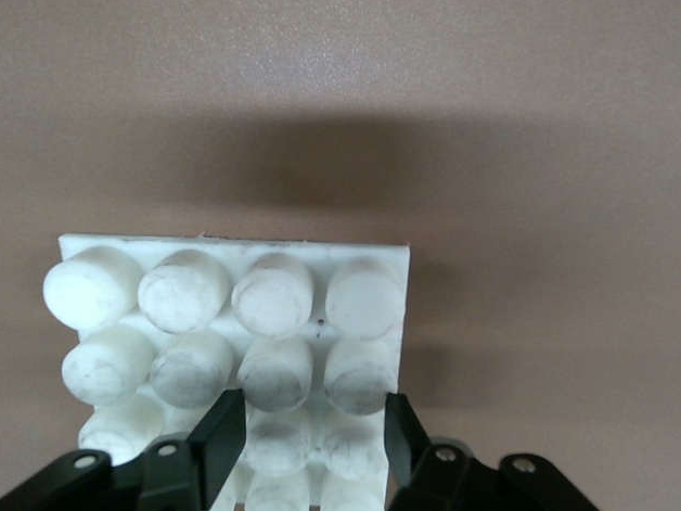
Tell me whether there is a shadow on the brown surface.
Yes, there is a dark shadow on the brown surface.
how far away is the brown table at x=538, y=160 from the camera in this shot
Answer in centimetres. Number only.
14.5
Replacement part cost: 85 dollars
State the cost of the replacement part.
85 dollars
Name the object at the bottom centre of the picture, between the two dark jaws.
It is a white block covered in rows of rounded pegs.
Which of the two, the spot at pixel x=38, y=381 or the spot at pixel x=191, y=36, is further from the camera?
spot at pixel x=38, y=381
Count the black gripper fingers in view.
Two
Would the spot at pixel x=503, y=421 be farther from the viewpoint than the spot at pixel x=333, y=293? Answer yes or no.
yes
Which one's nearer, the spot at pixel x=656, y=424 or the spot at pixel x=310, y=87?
spot at pixel x=310, y=87
